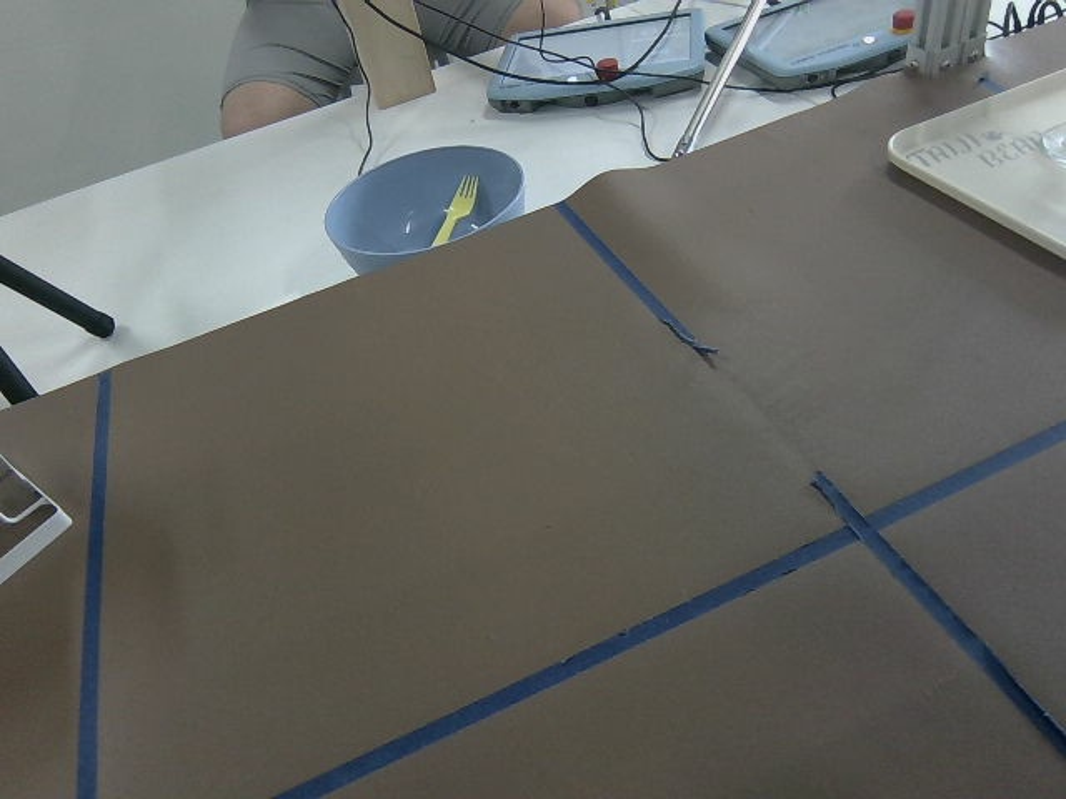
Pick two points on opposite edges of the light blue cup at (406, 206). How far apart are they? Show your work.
Actual size ≈ 19.6 cm
Endpoints: (330, 236), (518, 163)
Size in the image = √((518 - 330)² + (236 - 163)²) = 202 px
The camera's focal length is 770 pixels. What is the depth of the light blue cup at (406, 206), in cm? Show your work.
Distance from the camera = focal length · actual size / size in the image = 770 · 19.6 / 202 = 74.7 cm
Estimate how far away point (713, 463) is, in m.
0.442
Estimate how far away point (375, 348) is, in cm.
57.4
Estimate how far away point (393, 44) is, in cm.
110.4
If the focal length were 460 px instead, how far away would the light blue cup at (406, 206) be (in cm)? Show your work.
Distance from the camera = focal length · actual size / size in the image = 460 · 19.6 / 202 = 44.6 cm
